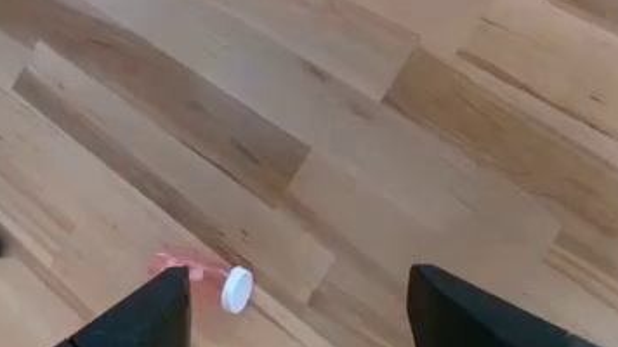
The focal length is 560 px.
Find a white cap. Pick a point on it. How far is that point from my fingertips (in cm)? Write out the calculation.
Where the fingertips would meet: pixel (311, 286), depth ≈ 10.9 cm
White cap: pixel (238, 280), depth ≈ 33.7 cm
Forward = object depth − fingertip depth = 33.7 − 10.9 = 22.8 cm
Right of the fingertips ≈ -2.1 cm
Down from the fingertips ≈ 3.5 cm
Distance = √(forward² + right² + down²) = √(22.8² + (-2.1)² + 3.5²) = 23.2 cm
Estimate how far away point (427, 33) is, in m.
0.322
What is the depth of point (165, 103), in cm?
38.1
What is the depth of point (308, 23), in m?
0.349
